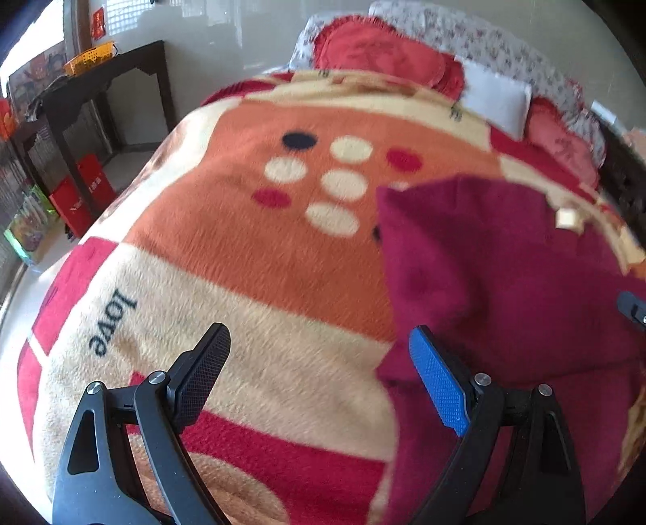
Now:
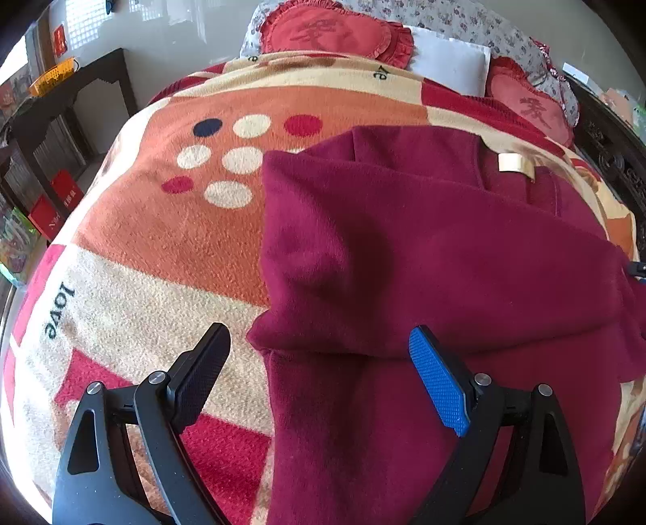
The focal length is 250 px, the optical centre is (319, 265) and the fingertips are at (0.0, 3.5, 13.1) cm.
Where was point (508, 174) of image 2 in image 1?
[563, 229]
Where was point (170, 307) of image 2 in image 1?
[279, 337]
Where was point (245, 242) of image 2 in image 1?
[360, 273]
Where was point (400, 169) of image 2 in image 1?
[490, 220]
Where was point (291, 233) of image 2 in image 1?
[421, 274]
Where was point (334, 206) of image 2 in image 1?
[454, 252]
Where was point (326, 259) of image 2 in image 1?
[454, 303]
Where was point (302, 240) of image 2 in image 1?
[433, 282]
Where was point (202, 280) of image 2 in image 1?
[317, 309]
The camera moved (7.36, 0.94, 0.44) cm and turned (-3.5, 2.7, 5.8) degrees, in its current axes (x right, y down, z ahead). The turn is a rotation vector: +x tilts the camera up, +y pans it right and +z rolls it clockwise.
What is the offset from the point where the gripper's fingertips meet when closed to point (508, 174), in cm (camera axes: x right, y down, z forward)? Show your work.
Match in image 1: (563, 229)
Lens distortion: too large to triangulate
Estimated depth ~ 16.7 cm
Right of the camera ~ 17.1 cm
Down from the camera ~ -8.2 cm
From the fingertips = (right, down, depth) - fingertips = (17.1, -8.2, 16.7) - (0.0, 3.5, 13.1) = (17.1, -11.7, 3.6) cm
Between the fingers? no
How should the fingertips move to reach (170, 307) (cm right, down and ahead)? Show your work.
Match in image 1: (279, 337)
Lens distortion: too large to triangulate
Estimated depth ~ 14.7 cm
Right of the camera ~ -10.1 cm
Down from the camera ~ 2.9 cm
From the fingertips = (right, down, depth) - fingertips = (-10.1, 2.9, 14.7) - (0.0, 3.5, 13.1) = (-10.1, -0.6, 1.6) cm
Between the fingers? no
